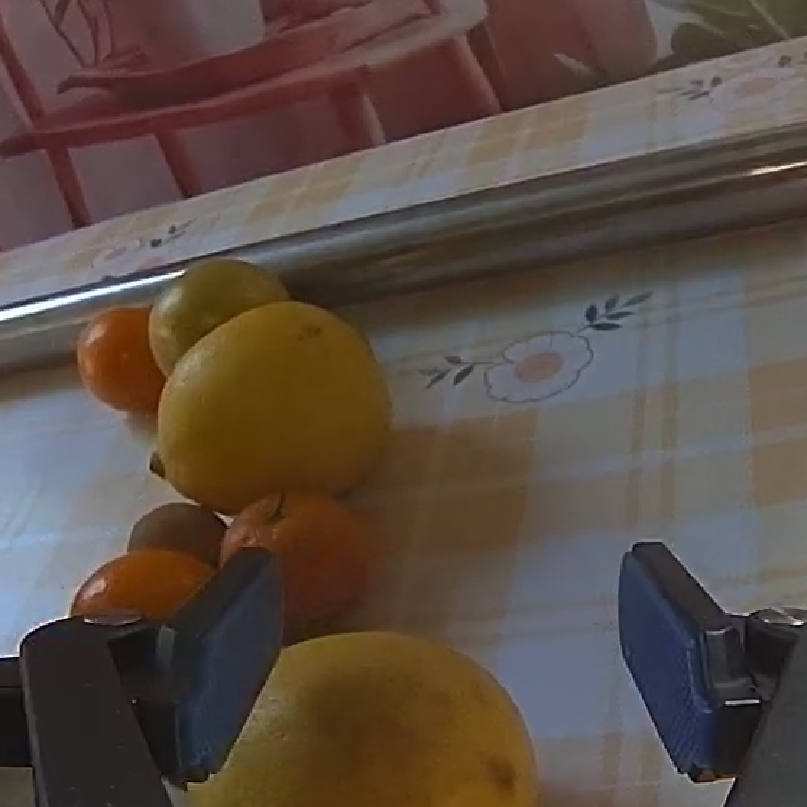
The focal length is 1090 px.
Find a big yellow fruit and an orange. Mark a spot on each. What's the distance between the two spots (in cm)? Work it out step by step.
Big yellow fruit: pixel (279, 402), depth ≈ 26.2 cm
Orange: pixel (320, 545), depth ≈ 24.4 cm
Gap in the image plane ≈ 3.4 cm
Depth gap = 26.2 − 24.4 = 1.8 cm
Distance = √(gap in the image plane² + depth gap²) = √(3.4² + 1.8²) = 3.8 cm
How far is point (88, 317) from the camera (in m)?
0.397
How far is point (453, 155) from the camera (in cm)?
44.9
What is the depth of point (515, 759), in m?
0.167
